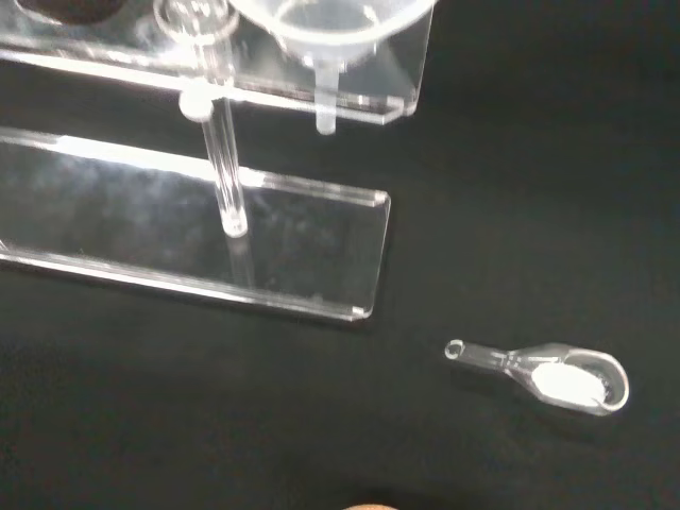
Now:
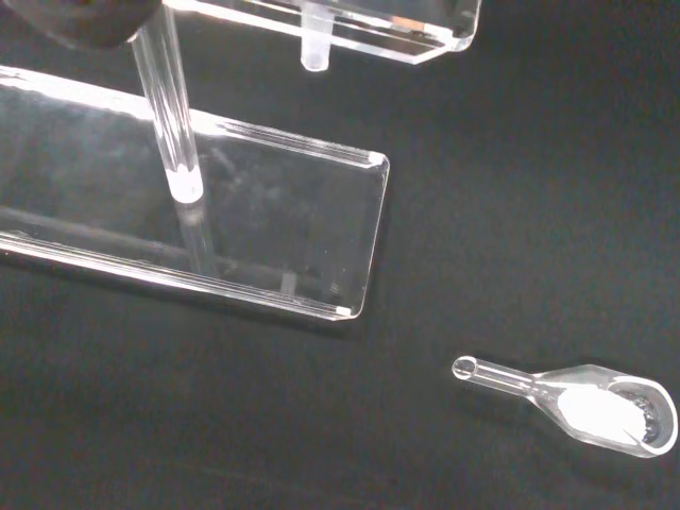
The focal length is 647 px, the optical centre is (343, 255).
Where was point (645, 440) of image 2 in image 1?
[604, 402]
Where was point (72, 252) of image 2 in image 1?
[149, 275]
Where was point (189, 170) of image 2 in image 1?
[237, 212]
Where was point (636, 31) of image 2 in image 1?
[589, 86]
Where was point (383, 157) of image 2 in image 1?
[385, 194]
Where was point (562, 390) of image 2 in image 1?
[531, 363]
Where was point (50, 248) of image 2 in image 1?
[135, 272]
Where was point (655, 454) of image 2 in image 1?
[610, 411]
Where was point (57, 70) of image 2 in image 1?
[135, 144]
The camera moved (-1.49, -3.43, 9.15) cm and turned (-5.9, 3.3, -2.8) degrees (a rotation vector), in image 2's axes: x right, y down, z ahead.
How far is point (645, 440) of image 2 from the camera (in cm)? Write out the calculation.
In image 1: (604, 402)
Lens distortion: small
Without the rotation = (604, 402) rotated by (5.9, -3.3, 2.8) degrees = (552, 342)
Shift in y = 342 - 440 = -98 px
Pixels from centre = 342 - 255 = 87 px
Depth = (focal length × move down - pixels from centre × move ahead) / shift = (647 × (-3.43) - 87 × 9.15) / (-98) = (-2219.21 - 796.05) / (-98) = -3015.26 / (-98) = 30.8 cm
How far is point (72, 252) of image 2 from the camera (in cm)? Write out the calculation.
In image 1: (149, 275)
Lens distortion: small
Without the rotation = (149, 275) rotated by (5.9, -3.3, 2.8) degrees = (108, 197)
Shift in y = 197 - 252 = -55 px
Pixels from centre = 197 - 255 = -58 px
Depth = (focal length × move down - pixels from centre × move ahead) / shift = (647 × (-3.43) - (-58) × 9.15) / (-55) = (-2219.21 - (-530.7)) / (-55) = -1688.51 / (-55) = 30.7 cm
